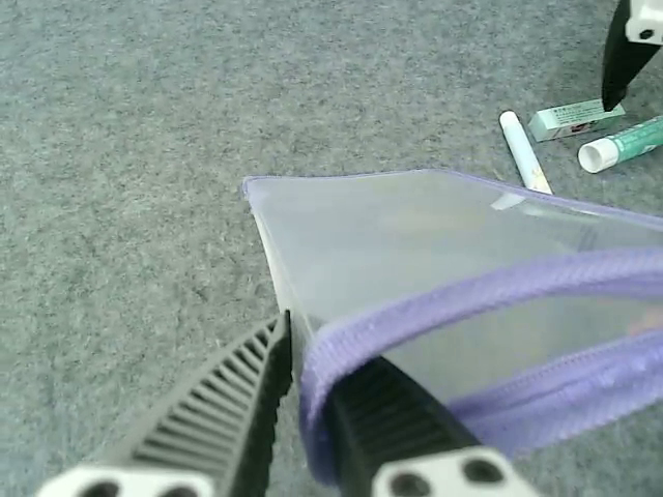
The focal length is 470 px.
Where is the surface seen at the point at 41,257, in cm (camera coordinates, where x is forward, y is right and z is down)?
(27.8, -17.0, 0.5)

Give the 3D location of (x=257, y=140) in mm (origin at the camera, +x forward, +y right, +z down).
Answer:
(321, -50, -75)

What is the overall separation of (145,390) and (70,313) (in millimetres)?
64

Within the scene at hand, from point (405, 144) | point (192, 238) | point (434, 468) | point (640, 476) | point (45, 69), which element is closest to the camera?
point (434, 468)

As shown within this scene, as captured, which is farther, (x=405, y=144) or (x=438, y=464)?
(x=405, y=144)

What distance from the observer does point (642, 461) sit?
23.0cm

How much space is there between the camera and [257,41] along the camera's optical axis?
1.202 ft

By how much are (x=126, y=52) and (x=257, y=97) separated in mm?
112

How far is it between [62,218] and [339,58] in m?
0.225

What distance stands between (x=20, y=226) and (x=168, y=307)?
0.366 feet

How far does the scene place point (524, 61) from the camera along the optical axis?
0.360 m

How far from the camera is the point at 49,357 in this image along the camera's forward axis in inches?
9.88

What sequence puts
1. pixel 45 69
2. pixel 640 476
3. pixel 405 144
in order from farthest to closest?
pixel 45 69
pixel 405 144
pixel 640 476

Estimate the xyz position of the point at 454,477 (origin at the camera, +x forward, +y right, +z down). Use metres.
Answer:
(0.072, 0.019, 0.035)

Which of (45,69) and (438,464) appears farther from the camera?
(45,69)

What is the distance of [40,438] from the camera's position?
0.232 meters

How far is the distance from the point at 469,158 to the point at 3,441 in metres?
0.312

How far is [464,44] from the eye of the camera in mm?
369

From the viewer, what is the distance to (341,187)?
291 mm

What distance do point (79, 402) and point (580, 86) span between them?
0.387m

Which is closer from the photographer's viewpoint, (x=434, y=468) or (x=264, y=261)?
(x=434, y=468)

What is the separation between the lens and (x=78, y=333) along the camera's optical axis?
25.7 centimetres

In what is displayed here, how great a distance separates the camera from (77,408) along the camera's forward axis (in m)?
0.239
